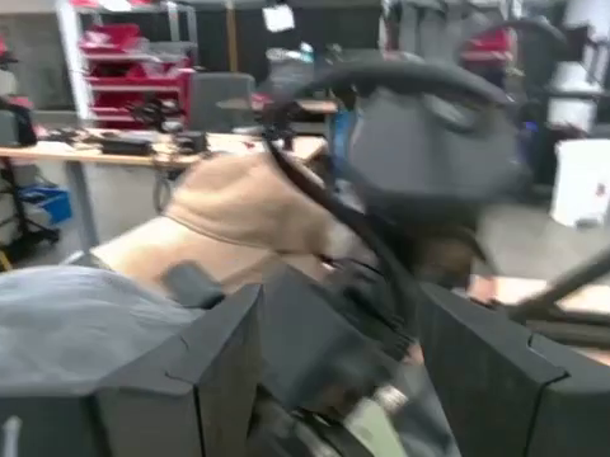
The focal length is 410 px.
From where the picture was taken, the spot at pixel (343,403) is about 6.9 inches away.
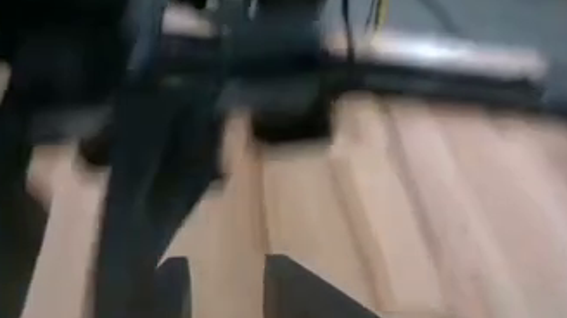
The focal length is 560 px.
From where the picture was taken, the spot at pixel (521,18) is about 140.0 inches away.
